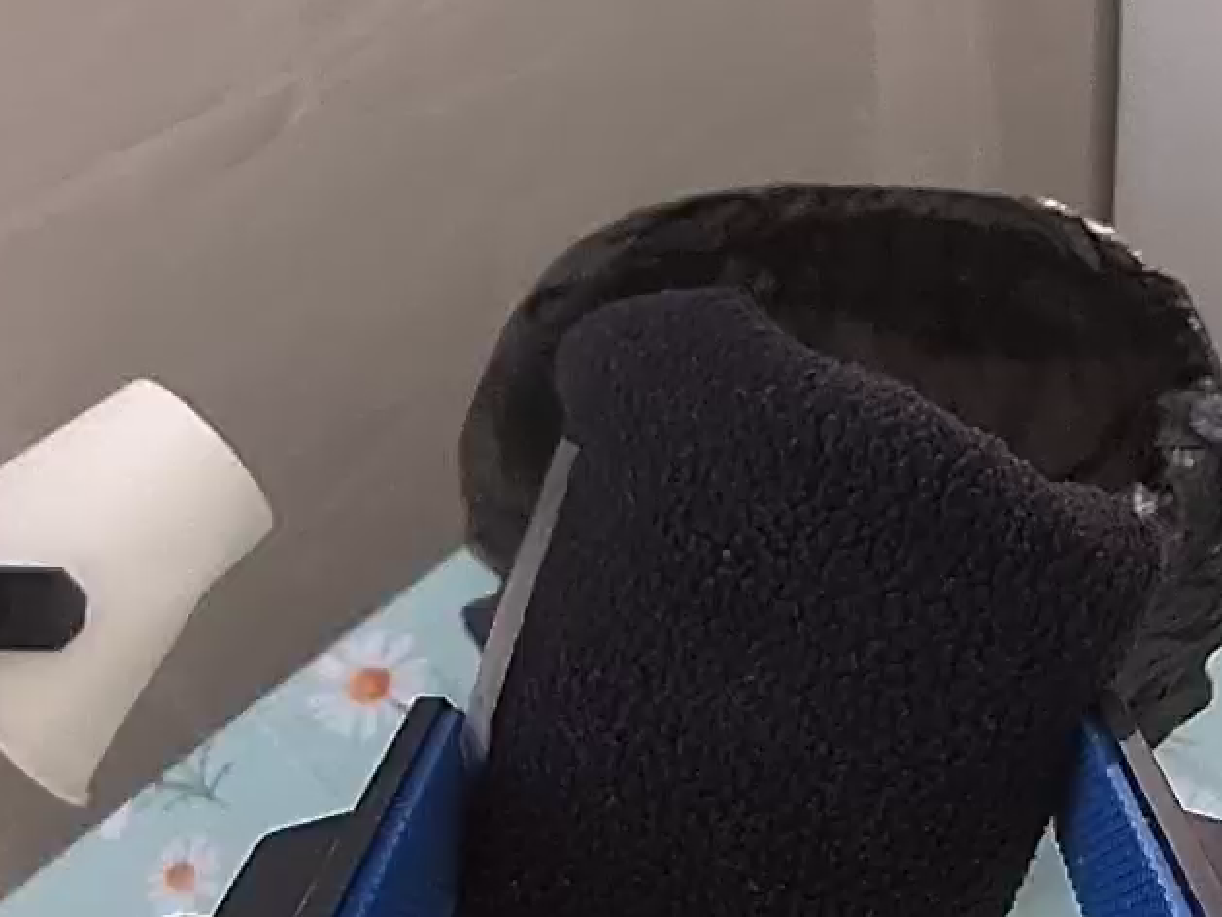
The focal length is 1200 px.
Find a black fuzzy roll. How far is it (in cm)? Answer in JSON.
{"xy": [824, 634], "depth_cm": 10.2}
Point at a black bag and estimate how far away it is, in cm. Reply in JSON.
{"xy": [1007, 309], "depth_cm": 46.3}
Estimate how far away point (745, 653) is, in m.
0.102
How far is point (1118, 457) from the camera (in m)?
0.427
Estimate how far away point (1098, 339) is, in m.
0.432
